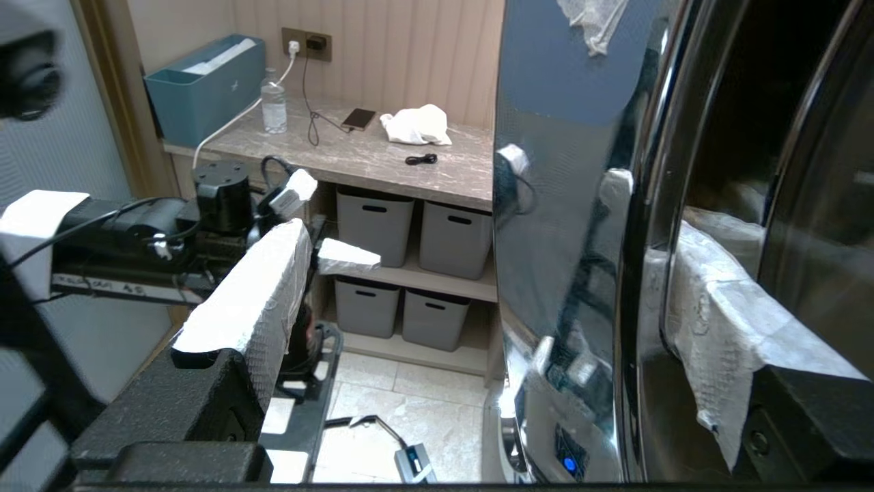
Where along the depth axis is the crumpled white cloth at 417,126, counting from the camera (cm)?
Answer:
approximately 145.1 cm
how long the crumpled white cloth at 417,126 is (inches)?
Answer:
approximately 8.5 in
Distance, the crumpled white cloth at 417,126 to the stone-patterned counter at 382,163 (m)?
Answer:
approximately 0.218 m
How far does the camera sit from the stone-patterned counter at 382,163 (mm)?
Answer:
approximately 1322 mm
